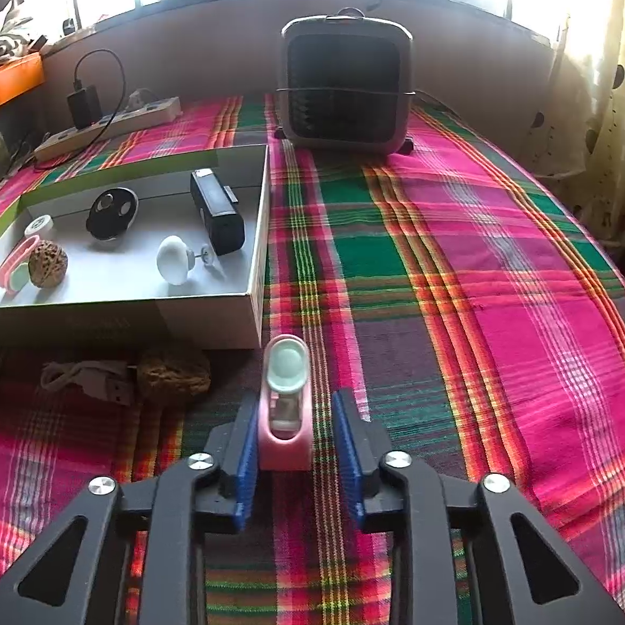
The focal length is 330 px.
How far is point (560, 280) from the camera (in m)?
0.171
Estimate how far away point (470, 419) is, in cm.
12.1
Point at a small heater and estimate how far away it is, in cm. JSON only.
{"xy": [345, 69], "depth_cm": 21.2}
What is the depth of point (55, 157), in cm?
38.1
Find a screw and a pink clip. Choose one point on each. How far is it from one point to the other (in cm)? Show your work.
Screw: pixel (398, 460), depth ≈ 7.6 cm
Pink clip: pixel (283, 447), depth ≈ 10.1 cm
Offset across the image ≈ 3.1 cm
Depth offset = 10.1 − 7.6 = 2.5 cm
Total distance = √(offset across the image² + depth offset²) = √(3.1² + 2.5²) = 4.0 cm
